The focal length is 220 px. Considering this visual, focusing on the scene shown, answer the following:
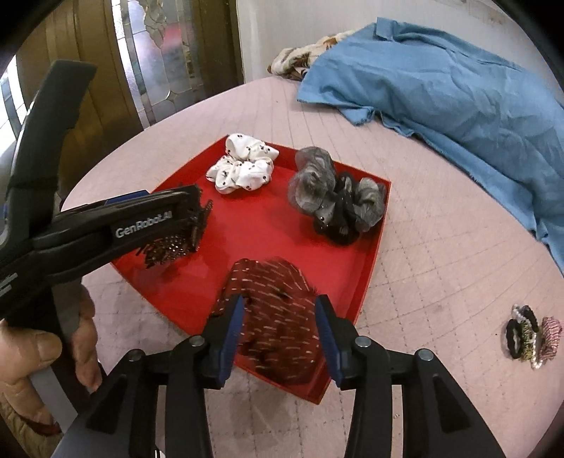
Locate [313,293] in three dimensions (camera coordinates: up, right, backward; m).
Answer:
(-0.038, 0.027, -0.158)

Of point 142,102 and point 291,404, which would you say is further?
point 142,102

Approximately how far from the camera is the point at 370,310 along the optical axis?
0.566 ft

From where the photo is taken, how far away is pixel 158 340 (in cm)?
15.3

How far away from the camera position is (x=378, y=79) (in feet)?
1.166

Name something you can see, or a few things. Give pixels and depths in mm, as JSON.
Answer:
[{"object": "dark red scrunchie", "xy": [278, 317], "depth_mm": 140}]

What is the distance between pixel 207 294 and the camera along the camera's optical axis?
0.179 meters

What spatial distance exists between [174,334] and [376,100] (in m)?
0.572

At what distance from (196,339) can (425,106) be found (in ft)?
1.802

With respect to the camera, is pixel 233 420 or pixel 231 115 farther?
pixel 231 115

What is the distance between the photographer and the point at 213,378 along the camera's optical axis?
0.062 meters

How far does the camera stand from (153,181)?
11.42 inches

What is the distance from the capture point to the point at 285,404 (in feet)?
0.416

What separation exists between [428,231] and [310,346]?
0.209 metres

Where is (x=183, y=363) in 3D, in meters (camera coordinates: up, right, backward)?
(-0.043, -0.034, -0.063)

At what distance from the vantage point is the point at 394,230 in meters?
0.226

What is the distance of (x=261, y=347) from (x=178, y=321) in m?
0.084

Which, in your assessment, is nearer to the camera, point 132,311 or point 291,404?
point 291,404
